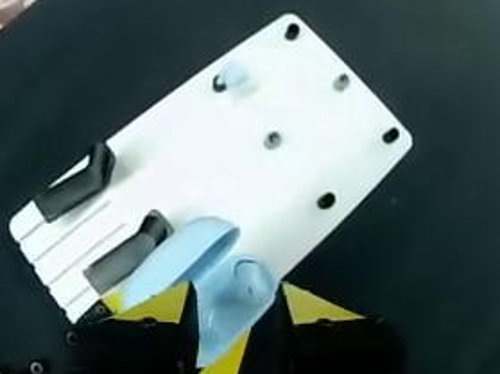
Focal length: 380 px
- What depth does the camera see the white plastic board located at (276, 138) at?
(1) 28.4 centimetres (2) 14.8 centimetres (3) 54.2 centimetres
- 1
